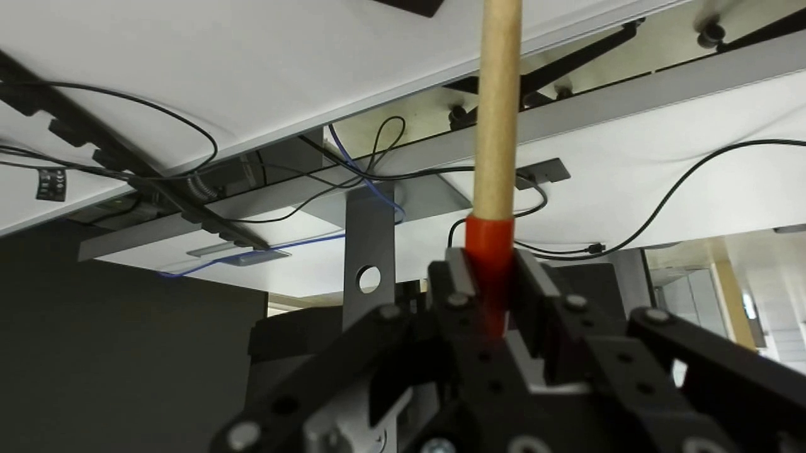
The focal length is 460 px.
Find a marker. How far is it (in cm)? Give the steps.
Location: (495, 126)
Edges: (474, 167), (514, 169)
Size in pixels = sqrt((514 - 474)**2 + (169 - 167)**2) = 40 px
Actual size ~ 1.3 cm
Depth = focal length * actual size / size in pixels = 460 * 1.3 / 40 = 14.9 cm
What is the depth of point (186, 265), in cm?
103.2
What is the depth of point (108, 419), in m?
1.041
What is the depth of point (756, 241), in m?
3.116
